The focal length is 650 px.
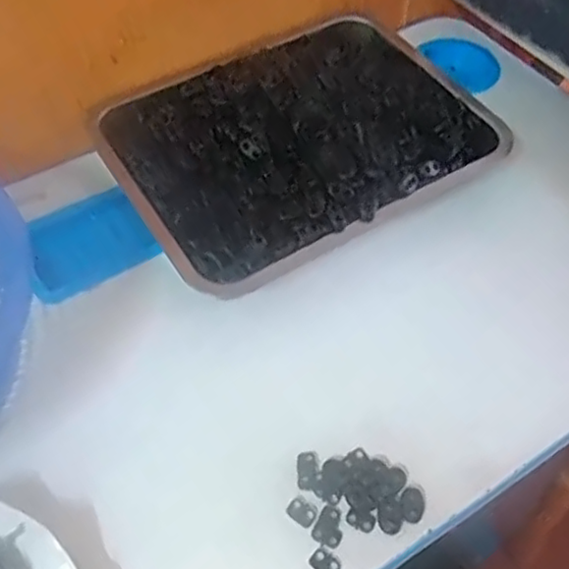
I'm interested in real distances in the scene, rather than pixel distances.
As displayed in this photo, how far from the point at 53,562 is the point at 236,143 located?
334 mm

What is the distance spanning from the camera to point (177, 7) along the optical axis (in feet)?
1.849

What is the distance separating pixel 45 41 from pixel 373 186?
295 mm

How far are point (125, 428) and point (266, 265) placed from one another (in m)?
0.169

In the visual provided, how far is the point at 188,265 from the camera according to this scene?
483 millimetres

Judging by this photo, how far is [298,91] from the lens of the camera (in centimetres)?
54.7

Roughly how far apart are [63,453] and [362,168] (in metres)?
0.311

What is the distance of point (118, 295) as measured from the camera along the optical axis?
54.0 cm

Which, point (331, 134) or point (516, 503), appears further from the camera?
point (516, 503)

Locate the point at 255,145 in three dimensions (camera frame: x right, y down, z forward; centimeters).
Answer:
(-2.4, -11.4, 53.7)

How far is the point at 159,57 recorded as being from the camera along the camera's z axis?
58.2 centimetres

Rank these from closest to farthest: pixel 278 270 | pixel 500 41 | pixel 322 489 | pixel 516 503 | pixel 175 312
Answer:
pixel 322 489 < pixel 278 270 < pixel 175 312 < pixel 500 41 < pixel 516 503

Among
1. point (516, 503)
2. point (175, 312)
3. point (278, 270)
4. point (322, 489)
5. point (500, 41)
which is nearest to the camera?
point (322, 489)

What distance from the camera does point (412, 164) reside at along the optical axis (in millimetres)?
534

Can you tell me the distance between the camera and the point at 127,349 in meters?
0.533

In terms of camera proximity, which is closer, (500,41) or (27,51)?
(27,51)

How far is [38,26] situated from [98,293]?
221mm

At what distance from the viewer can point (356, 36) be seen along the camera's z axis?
24.18 inches

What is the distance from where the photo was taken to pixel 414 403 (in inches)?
23.73

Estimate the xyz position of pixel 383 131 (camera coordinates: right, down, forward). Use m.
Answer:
(0.081, -0.126, 0.536)

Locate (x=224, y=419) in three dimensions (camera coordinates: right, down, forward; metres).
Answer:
(-0.050, 0.113, 0.552)

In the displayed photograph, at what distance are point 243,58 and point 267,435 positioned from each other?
33.7 cm

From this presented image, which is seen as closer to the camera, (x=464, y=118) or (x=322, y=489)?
(x=322, y=489)
